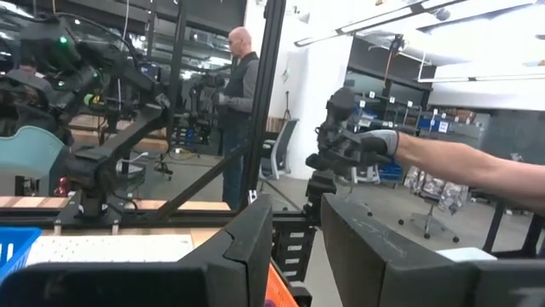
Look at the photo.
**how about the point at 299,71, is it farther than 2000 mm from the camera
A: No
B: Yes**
B

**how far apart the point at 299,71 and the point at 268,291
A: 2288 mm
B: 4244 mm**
B

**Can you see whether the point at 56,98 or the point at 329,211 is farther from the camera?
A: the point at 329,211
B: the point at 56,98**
B

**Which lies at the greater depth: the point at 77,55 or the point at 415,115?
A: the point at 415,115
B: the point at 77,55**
A

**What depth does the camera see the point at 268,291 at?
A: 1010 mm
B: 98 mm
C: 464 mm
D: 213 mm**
C

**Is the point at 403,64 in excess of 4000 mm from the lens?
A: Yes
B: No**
A

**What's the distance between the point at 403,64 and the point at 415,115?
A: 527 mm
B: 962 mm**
B

